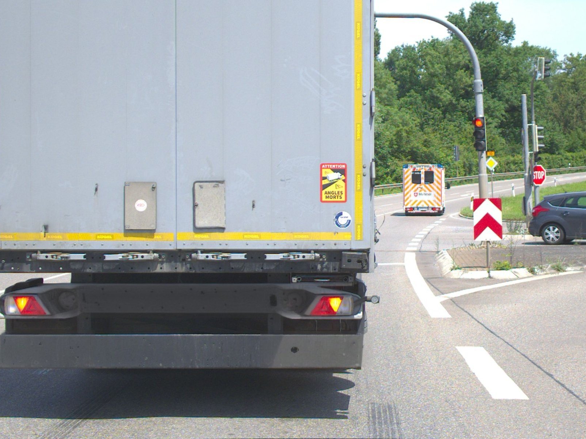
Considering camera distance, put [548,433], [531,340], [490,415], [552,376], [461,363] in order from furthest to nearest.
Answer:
[531,340]
[461,363]
[552,376]
[490,415]
[548,433]

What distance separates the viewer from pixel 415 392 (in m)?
9.55

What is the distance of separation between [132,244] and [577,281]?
14083 mm

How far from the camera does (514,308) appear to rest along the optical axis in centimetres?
1661

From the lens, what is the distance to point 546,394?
9424 mm

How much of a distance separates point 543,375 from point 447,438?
2.94 metres

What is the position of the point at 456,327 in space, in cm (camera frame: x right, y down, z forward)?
(187, 122, 1431)

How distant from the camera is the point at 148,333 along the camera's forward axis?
29.9 feet

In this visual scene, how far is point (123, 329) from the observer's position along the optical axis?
9.03 m

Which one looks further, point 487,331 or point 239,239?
point 487,331

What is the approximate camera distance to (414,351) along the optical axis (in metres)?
12.2

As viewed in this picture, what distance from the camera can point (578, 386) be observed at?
9.86m

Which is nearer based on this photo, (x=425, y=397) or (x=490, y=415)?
(x=490, y=415)

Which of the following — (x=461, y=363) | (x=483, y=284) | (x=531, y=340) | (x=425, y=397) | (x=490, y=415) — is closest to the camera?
(x=490, y=415)

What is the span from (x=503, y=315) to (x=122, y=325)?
7.64m

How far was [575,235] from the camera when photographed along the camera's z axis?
3442cm

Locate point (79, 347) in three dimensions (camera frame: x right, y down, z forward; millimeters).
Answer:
(-1414, 844, 8317)

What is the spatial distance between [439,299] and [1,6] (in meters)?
10.8

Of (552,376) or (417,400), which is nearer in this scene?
(417,400)

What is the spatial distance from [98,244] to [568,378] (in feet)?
14.3

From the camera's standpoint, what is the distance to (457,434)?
7.83 metres

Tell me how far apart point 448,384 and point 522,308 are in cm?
686

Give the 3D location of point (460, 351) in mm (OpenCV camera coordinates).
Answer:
(1599, 1257, 11978)
